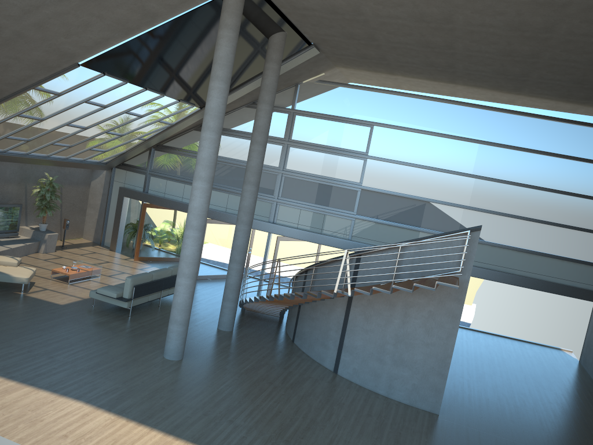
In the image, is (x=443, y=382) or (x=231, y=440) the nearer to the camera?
(x=231, y=440)

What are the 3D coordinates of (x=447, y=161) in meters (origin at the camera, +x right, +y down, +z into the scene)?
(4.29, -1.72, 14.56)

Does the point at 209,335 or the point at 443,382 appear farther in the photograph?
the point at 209,335

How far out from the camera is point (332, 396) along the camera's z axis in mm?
9579

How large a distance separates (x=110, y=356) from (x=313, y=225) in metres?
7.55

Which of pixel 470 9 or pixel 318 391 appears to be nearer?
pixel 470 9

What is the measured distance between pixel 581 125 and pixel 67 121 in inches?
534

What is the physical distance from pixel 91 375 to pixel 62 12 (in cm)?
597

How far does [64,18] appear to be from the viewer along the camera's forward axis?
8.50m

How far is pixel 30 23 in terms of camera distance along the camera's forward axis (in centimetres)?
837

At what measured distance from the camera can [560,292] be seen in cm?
1411

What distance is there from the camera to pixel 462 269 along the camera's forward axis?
9.40 metres

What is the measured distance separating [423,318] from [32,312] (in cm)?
810

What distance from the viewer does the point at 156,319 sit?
11918mm

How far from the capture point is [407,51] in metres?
11.7

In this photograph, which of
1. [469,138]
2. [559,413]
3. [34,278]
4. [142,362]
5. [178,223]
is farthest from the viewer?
[178,223]

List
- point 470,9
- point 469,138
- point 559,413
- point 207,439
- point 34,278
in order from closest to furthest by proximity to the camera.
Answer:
1. point 207,439
2. point 470,9
3. point 559,413
4. point 34,278
5. point 469,138

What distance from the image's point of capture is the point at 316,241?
597 inches

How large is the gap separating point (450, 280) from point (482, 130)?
23.6 ft

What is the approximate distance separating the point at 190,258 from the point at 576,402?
9297mm

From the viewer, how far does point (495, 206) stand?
14.5m

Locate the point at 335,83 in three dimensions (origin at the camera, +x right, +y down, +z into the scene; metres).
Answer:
(1.13, -4.06, 15.02)

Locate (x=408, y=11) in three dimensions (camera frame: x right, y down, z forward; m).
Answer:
(1.99, -3.75, 9.12)
